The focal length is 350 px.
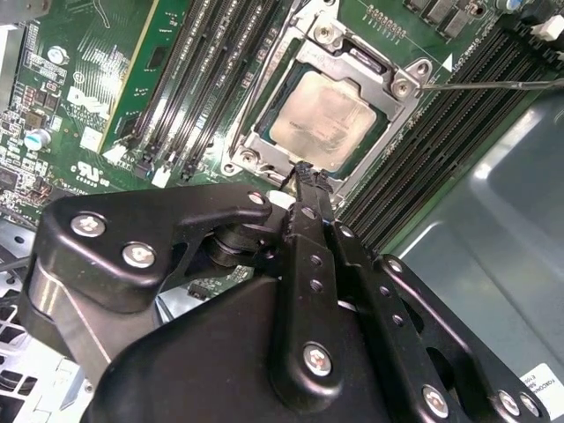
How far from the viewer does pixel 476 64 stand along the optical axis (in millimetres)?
165

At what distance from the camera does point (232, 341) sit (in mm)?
65

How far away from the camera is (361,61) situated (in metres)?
0.160

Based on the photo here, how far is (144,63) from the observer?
0.451 feet

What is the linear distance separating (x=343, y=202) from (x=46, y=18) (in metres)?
0.167

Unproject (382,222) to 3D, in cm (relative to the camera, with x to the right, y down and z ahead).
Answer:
(6.2, 0.8, 21.3)

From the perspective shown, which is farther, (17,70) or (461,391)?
(17,70)

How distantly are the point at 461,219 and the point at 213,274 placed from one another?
14.8cm

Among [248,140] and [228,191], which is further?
[248,140]

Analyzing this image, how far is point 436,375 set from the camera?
0.073 m

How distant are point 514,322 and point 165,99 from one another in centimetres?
18.4

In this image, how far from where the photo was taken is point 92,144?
181 mm

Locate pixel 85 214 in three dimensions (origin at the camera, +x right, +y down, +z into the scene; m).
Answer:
(-0.040, 0.001, 0.072)

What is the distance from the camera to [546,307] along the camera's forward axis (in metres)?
0.136

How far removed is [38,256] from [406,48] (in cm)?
16.6

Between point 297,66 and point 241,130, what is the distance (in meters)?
0.041

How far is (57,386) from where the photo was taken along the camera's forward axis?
0.208m

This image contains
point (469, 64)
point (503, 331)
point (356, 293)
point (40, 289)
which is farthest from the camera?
point (469, 64)

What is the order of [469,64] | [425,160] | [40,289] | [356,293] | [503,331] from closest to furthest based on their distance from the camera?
[40,289], [356,293], [503,331], [469,64], [425,160]

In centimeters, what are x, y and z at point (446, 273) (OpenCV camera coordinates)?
(8.8, 3.4, 18.5)

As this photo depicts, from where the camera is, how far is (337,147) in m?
0.179

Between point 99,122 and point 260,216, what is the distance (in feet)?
0.377
